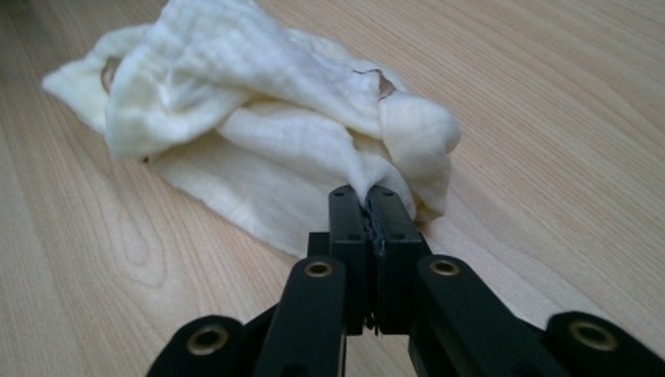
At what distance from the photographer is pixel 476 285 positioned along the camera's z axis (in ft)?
0.205

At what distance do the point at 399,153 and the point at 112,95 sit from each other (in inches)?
4.09

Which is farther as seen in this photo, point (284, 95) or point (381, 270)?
point (284, 95)

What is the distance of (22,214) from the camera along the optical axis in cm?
16.1

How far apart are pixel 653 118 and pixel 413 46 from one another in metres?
0.128

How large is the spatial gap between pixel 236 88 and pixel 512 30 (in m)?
0.183

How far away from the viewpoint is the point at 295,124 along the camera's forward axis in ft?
0.325

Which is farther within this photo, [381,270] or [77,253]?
[77,253]

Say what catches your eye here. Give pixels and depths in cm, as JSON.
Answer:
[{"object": "cloth", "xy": [259, 110], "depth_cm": 10.9}]

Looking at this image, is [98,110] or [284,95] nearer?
[284,95]

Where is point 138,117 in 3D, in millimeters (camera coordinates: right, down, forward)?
(-72, -26, 126)

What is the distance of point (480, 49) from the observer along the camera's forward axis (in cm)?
20.0

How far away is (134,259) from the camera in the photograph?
5.79 inches

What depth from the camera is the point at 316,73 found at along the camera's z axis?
10.0 cm

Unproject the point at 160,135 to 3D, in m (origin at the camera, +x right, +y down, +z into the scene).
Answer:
(-0.064, -0.020, 0.128)

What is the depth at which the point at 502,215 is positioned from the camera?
0.487ft

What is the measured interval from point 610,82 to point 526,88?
0.150ft

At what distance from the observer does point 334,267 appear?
0.067 metres
